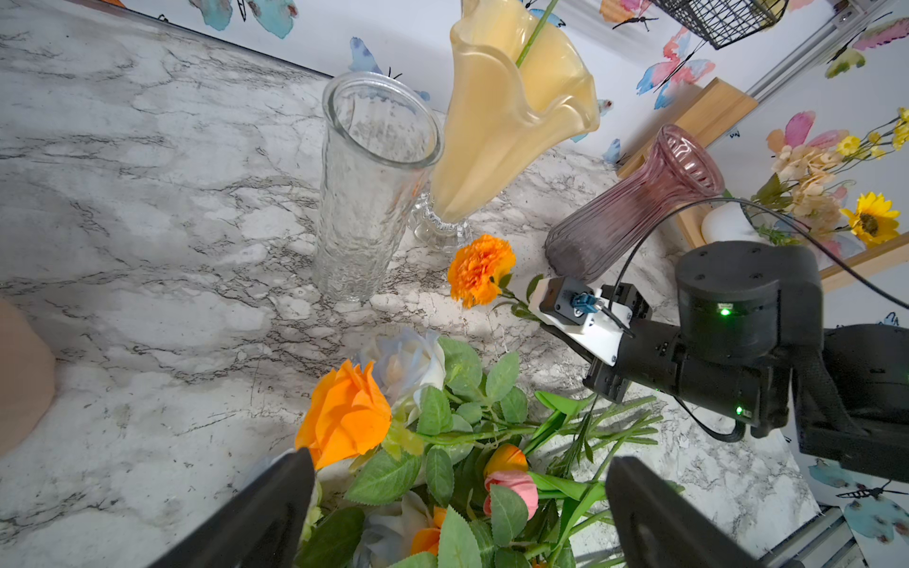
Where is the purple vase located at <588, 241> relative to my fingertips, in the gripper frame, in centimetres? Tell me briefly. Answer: Go 17.6 centimeters right, 5.2 centimeters down and 34.9 centimeters forward.
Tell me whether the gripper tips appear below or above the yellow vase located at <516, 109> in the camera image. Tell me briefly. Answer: In the camera image, the gripper tips are below the yellow vase located at <516, 109>.
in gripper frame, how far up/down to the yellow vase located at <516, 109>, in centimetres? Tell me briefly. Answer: It's 9.3 centimeters up in the gripper's frame.
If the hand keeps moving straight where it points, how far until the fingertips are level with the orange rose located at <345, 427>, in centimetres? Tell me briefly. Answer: 8.2 centimeters more.
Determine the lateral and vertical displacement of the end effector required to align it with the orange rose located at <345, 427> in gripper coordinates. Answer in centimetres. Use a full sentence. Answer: It's 7.2 centimeters left and 7.7 centimeters down in the gripper's frame.
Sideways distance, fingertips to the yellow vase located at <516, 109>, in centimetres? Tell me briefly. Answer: 4.2 centimeters right, approximately.
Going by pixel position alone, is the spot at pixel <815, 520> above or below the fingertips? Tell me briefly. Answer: The spot at pixel <815, 520> appears below the fingertips in the photo.
